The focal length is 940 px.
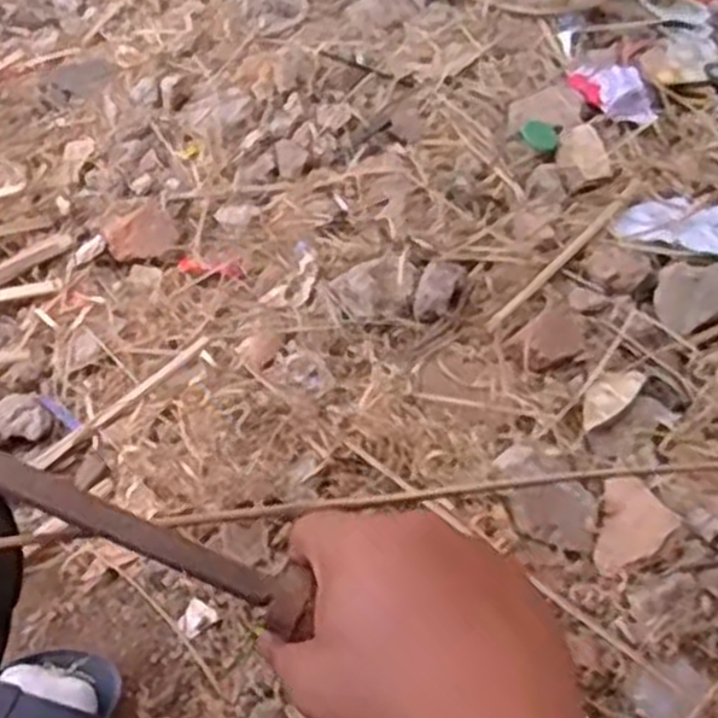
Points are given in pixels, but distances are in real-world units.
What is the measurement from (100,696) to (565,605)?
394 millimetres

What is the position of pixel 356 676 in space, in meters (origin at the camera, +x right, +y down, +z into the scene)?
(-0.001, 0.112, 0.326)

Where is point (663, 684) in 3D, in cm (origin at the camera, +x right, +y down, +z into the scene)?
(23.1, 25.1, 73.9)

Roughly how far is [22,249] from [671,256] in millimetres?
691

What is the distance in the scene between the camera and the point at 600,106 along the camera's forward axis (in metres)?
1.126

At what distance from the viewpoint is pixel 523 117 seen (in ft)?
3.720

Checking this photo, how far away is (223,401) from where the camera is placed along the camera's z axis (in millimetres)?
879

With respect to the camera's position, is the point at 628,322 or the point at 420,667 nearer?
the point at 420,667

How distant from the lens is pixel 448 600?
0.321 m

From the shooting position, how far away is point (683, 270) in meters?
0.984

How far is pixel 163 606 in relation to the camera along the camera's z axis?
0.791 meters

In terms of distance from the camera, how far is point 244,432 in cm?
85.1

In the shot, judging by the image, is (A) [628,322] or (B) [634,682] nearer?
(B) [634,682]

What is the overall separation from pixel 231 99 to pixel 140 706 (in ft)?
2.342

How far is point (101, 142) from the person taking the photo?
1107 mm

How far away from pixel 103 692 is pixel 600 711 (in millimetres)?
403

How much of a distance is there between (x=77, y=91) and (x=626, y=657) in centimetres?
88.8

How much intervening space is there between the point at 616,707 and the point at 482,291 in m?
0.430

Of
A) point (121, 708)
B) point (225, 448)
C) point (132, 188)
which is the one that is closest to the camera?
point (121, 708)

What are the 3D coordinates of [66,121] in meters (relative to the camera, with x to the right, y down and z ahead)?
(-0.357, -0.288, 1.137)

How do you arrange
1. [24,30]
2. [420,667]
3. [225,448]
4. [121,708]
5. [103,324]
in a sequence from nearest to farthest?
1. [420,667]
2. [121,708]
3. [225,448]
4. [103,324]
5. [24,30]

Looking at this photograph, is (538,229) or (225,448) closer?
(225,448)

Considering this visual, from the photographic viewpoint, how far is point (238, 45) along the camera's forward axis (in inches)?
46.46
